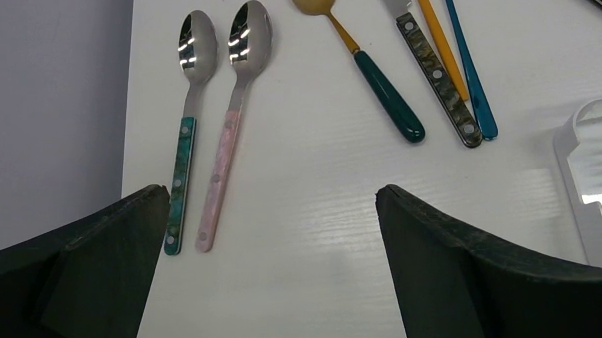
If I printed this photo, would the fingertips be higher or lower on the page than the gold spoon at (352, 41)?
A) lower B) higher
A)
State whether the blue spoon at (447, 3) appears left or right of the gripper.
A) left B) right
B)
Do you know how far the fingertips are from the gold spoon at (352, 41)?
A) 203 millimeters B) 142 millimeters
A)
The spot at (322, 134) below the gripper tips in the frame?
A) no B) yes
A)
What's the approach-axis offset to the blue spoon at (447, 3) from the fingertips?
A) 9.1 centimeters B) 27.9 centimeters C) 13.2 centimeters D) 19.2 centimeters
D)
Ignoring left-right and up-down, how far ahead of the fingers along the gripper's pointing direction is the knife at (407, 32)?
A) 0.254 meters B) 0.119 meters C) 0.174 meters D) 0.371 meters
C)
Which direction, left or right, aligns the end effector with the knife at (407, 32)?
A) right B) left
A)
